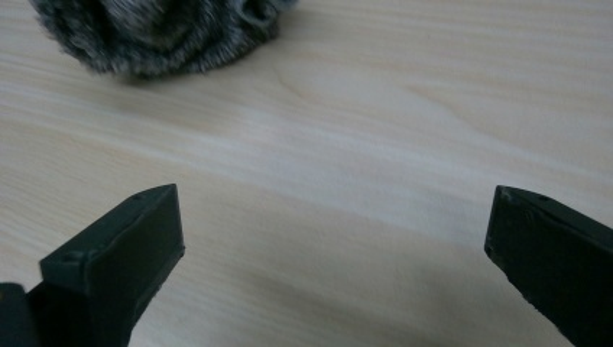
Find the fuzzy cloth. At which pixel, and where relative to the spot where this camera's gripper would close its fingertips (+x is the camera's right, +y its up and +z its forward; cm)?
(155,32), offset (-7.8, 7.1, 3.1)

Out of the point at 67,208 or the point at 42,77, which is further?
the point at 42,77

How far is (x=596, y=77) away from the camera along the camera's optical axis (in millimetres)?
145

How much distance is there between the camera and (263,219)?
129mm

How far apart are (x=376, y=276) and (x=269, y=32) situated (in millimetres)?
138

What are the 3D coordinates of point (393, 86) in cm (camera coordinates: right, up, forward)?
(4.3, 4.3, 15.3)

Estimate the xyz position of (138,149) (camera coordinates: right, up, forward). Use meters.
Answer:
(-0.081, 0.011, 0.151)

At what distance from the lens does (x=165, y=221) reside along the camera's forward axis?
7.5 cm

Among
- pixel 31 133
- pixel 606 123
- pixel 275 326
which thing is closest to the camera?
pixel 275 326

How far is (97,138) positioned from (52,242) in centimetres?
5.3

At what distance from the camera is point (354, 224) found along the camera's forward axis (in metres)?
0.125

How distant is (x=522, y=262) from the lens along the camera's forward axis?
76 millimetres

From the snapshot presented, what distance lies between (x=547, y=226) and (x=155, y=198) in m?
0.089

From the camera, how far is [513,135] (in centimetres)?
13.6

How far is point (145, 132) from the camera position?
155 mm

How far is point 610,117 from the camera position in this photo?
0.135 metres

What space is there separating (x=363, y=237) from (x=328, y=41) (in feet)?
0.358

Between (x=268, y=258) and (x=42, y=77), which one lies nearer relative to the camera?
(x=268, y=258)
